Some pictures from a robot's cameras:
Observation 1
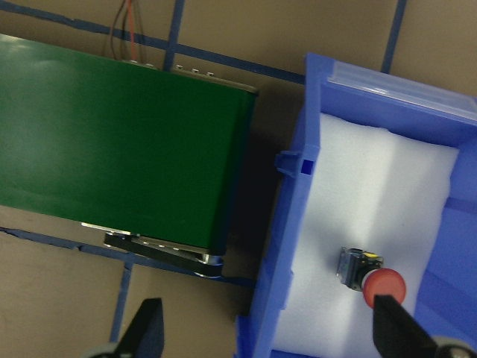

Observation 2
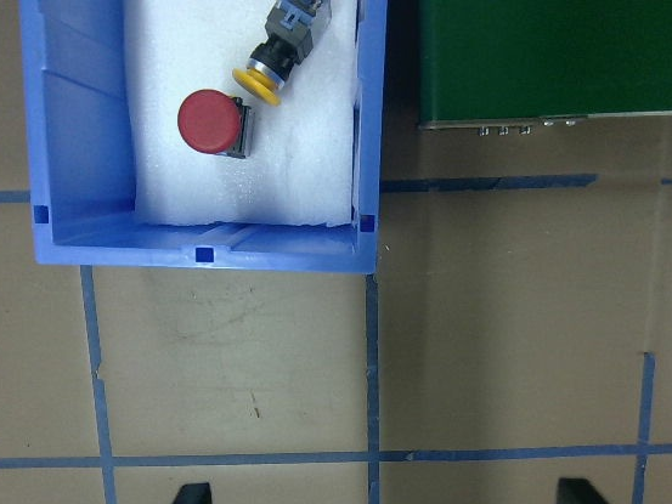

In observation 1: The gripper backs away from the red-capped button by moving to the left.
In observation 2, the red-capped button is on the left.
